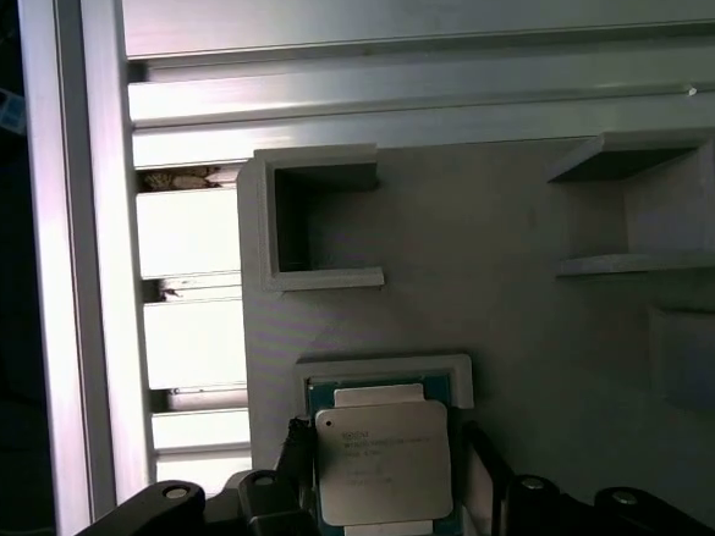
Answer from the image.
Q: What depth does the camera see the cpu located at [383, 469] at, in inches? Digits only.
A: 6.1
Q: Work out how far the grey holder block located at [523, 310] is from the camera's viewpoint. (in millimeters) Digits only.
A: 164
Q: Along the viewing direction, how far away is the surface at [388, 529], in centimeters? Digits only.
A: 15.7
